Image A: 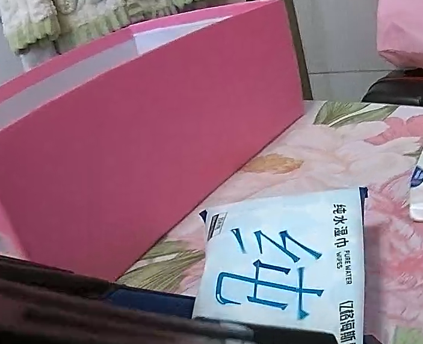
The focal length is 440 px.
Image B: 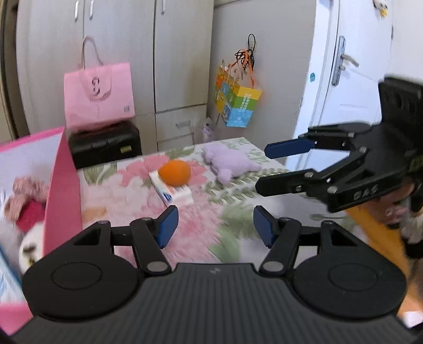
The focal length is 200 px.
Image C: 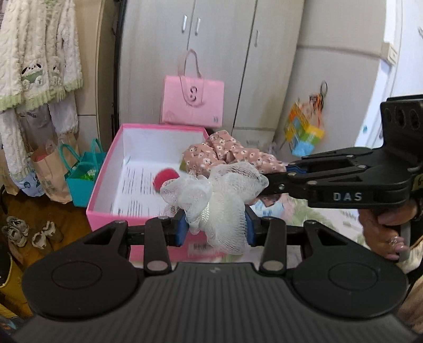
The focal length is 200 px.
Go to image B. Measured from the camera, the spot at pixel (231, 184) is 34.7 cm away.
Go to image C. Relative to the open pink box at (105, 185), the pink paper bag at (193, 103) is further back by 68.0 cm.
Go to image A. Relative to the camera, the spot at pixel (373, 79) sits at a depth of 100.5 cm.
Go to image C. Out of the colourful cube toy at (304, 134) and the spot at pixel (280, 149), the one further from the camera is the spot at pixel (280, 149).
